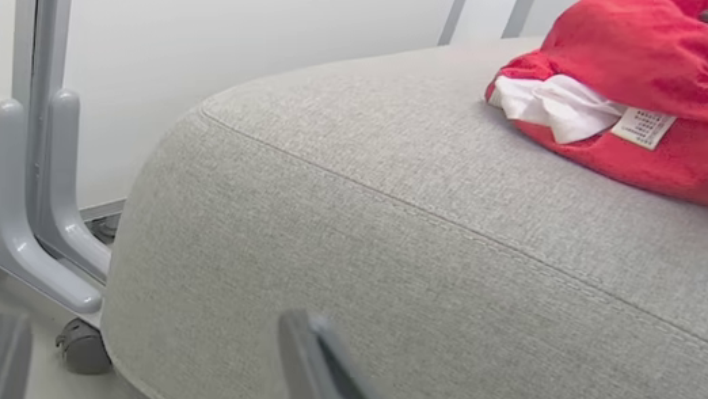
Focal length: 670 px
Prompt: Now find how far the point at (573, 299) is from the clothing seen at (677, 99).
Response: 5.4 inches.

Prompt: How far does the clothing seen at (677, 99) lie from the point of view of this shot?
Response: 16.5 inches.

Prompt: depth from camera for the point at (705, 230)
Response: 15.5 inches.

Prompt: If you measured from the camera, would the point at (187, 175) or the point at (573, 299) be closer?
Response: The point at (573, 299).

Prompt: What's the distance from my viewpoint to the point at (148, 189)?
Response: 18.4 inches.

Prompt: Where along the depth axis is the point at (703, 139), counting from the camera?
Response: 16.1 inches.

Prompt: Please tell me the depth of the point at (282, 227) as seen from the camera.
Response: 16.0 inches.

